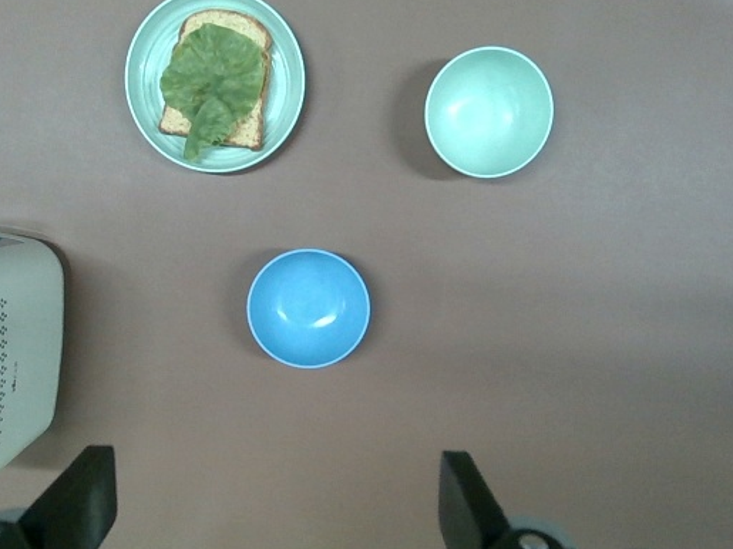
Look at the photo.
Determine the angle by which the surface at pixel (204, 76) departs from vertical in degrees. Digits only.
86

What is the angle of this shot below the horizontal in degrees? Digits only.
81

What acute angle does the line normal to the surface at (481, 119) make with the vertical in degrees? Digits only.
3

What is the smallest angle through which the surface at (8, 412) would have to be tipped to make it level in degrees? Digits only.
89

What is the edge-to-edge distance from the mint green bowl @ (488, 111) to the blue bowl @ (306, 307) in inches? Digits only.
6.1

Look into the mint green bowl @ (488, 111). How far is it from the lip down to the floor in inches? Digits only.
1.7

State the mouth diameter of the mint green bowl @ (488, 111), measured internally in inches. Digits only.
4.9

